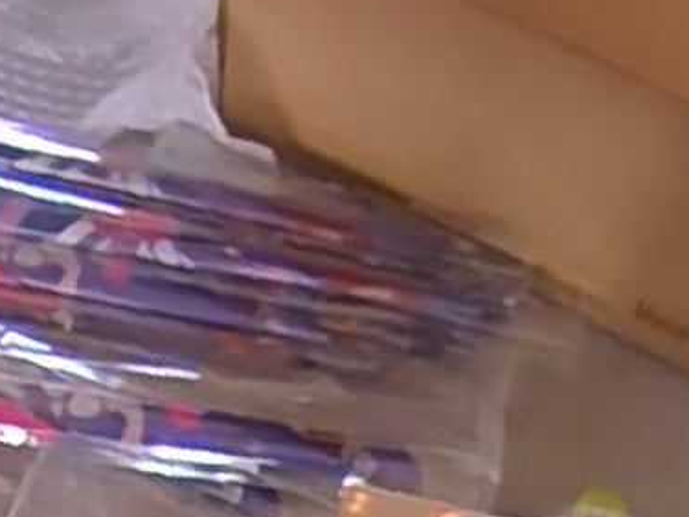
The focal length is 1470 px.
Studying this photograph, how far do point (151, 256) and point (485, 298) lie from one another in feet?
0.928

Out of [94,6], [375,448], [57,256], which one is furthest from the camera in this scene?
[94,6]

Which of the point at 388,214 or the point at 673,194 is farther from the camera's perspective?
the point at 388,214

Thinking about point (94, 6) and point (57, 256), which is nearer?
point (57, 256)

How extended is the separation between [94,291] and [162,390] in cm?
11.5

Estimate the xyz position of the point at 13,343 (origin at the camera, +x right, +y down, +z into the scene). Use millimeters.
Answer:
(-271, 69, 1190)

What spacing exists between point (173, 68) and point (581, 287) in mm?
405

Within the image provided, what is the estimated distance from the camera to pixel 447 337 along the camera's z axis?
122.8 cm

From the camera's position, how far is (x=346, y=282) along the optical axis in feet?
4.103

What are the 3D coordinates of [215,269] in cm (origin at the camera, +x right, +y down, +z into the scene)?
(-10.9, 0.9, 123.8)

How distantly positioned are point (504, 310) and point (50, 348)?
377 millimetres

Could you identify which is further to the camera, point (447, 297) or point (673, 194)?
point (447, 297)

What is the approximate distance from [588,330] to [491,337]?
0.098 meters

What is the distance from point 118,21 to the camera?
4.670 ft

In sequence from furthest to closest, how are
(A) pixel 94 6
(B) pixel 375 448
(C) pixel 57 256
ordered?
(A) pixel 94 6
(C) pixel 57 256
(B) pixel 375 448

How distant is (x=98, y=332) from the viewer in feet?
3.928

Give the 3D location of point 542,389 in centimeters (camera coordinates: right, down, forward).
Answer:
(16.0, 10.6, 120.7)

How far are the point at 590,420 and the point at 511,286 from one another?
0.132 meters

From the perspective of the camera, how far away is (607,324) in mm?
1281

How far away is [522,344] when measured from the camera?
48.06 inches

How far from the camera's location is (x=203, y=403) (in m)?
1.147

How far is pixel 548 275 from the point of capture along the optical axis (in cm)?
127.5

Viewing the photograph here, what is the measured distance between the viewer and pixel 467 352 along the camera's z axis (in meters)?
1.219
